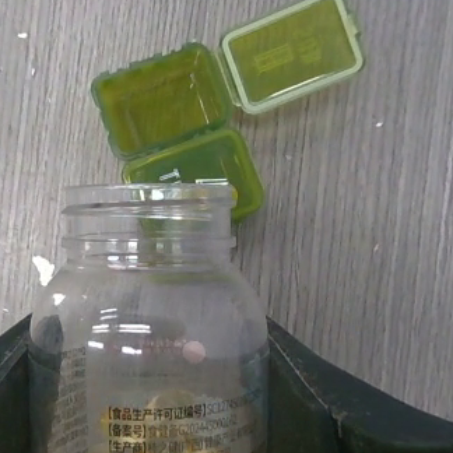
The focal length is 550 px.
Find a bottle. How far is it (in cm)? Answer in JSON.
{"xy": [147, 375], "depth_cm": 9.7}
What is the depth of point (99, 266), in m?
0.105
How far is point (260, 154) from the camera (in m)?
0.196
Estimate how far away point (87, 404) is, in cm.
9.8
